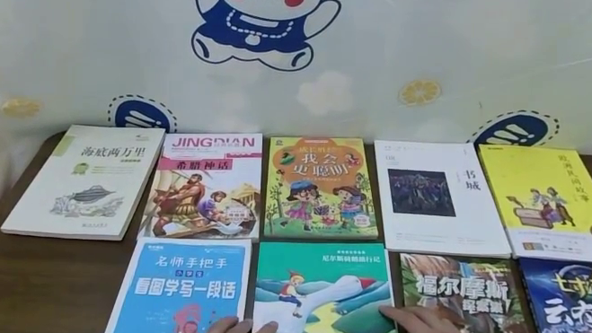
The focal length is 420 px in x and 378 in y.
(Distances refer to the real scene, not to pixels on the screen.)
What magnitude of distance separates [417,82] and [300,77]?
0.18m

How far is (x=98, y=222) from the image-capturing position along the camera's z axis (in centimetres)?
59.7

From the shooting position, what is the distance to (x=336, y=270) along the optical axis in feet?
1.82

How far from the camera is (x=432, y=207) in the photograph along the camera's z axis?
65.5 cm

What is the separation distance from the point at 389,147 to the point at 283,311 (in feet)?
1.24

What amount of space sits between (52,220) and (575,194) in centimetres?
79.5

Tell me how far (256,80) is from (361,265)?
13.41 inches

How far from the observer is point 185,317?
0.51m

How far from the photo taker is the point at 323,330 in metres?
0.49

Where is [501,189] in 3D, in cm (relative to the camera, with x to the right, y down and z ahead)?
(32.6, 4.0, 68.0)

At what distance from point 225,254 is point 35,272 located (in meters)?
0.25

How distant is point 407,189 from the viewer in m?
0.68

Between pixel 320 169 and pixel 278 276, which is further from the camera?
pixel 320 169

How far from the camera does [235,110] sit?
0.71 meters

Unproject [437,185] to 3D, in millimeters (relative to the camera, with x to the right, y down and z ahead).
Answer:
(228, 33, 687)

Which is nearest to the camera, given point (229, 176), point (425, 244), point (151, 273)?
point (151, 273)

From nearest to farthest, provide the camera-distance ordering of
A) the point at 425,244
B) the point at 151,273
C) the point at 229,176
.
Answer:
the point at 151,273 → the point at 425,244 → the point at 229,176

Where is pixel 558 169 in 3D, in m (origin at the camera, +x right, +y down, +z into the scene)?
(0.436, 0.005, 0.713)

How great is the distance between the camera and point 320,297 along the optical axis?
52.6 centimetres

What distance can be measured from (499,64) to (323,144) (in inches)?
11.88

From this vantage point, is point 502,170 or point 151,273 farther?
point 502,170

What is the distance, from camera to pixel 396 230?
61.8 cm

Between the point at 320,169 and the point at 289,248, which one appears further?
the point at 320,169
